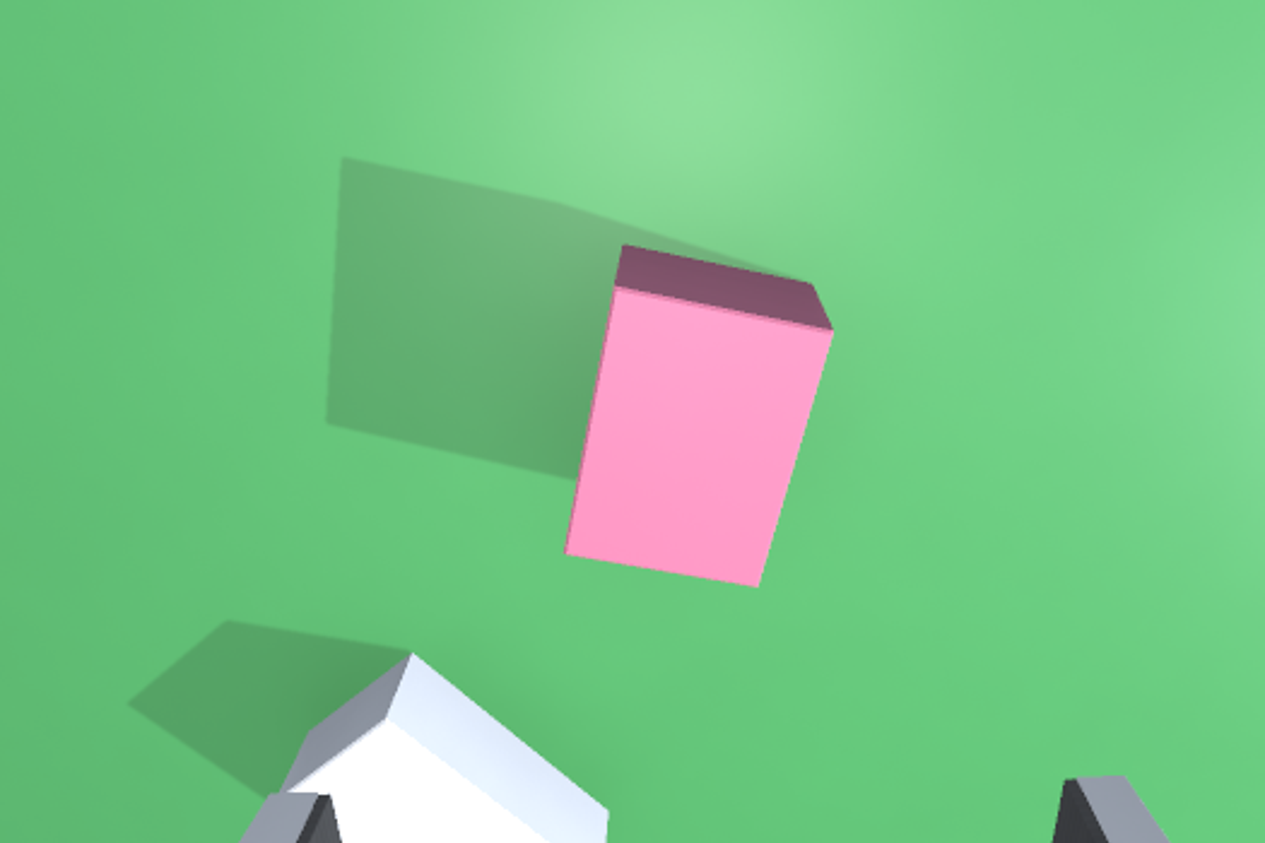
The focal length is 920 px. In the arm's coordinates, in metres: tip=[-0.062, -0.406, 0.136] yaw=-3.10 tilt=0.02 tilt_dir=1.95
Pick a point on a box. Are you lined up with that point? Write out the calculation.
Box: at (695, 415)
Spot straight below the gripper: (689, 455)
Error right in the picture ≈ 0.001 m
Error up in the picture ≈ 0.010 m
Picture right, in the arm's axes = (cos(yaw), sin(yaw)) = (cos(-3.10), sin(-3.10)) = (-0.999, -0.042)
Picture up, in the arm's axes = (-sin(yaw), cos(yaw)) = (0.042, -0.999)
Move = error right · picture right + error up · picture up = 0.001 · (-0.999, -0.042) + 0.010 · (0.042, -0.999) = (-0.001, -0.010) m
Goal = tip + move = (-0.062, -0.406) + (-0.001, -0.010) = (-0.063, -0.416) m
Length of the move = √((-0.001)² + (-0.010)²) = 0.010 m
Lined up (within 0.02 m)? 0.010 < 0.02, so yes
